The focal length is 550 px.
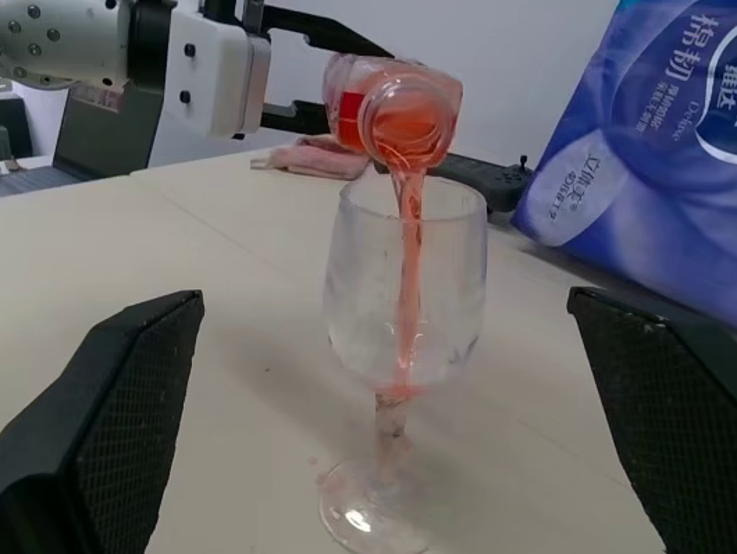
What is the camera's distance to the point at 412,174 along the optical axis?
0.243m

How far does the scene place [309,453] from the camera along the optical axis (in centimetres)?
32.2

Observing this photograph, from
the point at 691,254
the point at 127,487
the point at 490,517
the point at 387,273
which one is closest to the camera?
the point at 127,487

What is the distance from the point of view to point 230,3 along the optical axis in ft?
0.813

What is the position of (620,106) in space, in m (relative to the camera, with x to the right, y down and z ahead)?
(0.247, -0.167, 0.545)

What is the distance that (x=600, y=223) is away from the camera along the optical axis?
0.534m

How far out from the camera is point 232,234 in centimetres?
59.3

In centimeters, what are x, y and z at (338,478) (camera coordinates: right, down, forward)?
(-1.7, 11.2, 30.8)

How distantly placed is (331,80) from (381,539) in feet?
0.739

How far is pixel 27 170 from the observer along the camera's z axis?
1048 millimetres

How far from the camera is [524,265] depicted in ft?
1.937

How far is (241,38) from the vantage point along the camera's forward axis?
0.234 m

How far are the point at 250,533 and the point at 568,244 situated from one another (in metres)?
0.411

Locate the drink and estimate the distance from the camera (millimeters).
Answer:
(412, 288), 225 millimeters

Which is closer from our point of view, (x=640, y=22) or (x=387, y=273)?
(x=387, y=273)

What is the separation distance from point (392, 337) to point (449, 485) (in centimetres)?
12.5

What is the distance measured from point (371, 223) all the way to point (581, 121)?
433 millimetres

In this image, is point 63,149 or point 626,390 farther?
point 63,149
